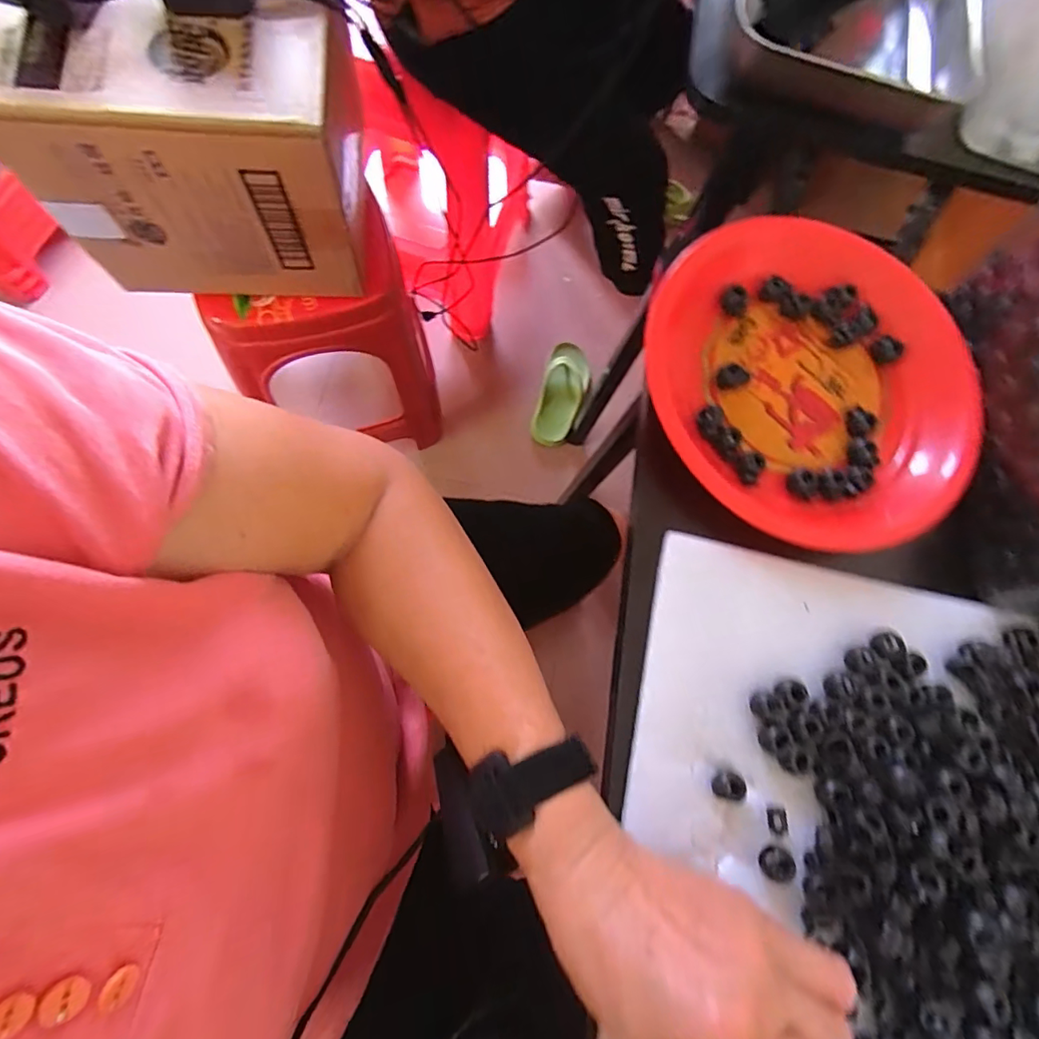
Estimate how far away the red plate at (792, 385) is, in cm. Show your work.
Edges: (646, 389), (982, 389)
True size across the line of sight ~ 22.8 cm
Size in pixels = 982 - 646 = 336 px
Focal length ~ 510 px
Depth = focal length * true size / size in pixels = 510 * 22.8 / 336 = 34.6 cm
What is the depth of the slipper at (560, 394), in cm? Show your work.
Edges: (576, 345), (549, 447)
True size across the line of sight ~ 23.1 cm
Size in pixels = sqrt((576 - 549)**2 + (447 - 345)**2) = 106 px
Depth = focal length * true size / size in pixels = 510 * 23.1 / 106 = 111.1 cm
